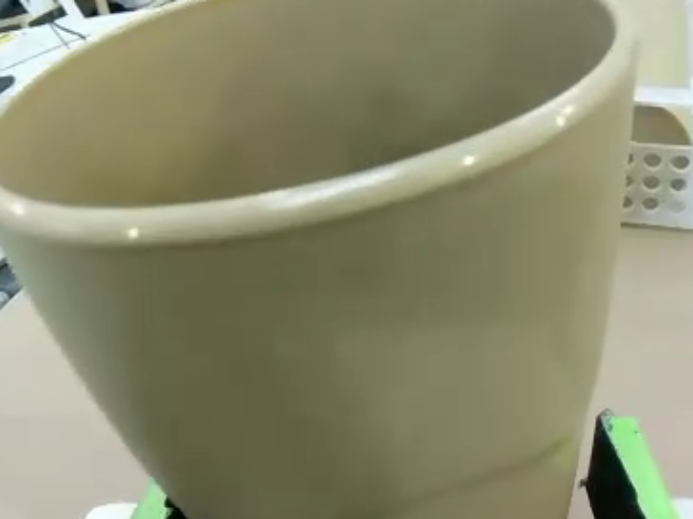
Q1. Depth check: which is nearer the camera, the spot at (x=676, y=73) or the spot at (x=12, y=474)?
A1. The spot at (x=12, y=474)

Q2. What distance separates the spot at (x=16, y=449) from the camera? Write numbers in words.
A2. Twenty-five centimetres

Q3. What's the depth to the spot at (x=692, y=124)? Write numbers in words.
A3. Twenty-four centimetres

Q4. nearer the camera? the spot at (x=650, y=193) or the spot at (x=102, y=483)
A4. The spot at (x=102, y=483)

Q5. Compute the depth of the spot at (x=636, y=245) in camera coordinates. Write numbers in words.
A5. Twenty-nine centimetres

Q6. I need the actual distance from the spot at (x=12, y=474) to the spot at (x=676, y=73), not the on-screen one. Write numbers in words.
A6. Thirty-three centimetres

